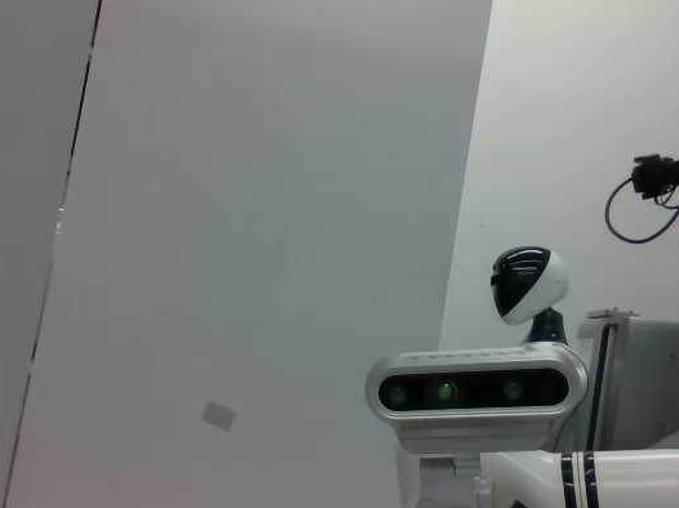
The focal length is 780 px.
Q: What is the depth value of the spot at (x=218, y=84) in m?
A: 0.81 m
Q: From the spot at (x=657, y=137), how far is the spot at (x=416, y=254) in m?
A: 2.47 m
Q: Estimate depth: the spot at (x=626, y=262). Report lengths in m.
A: 2.90 m
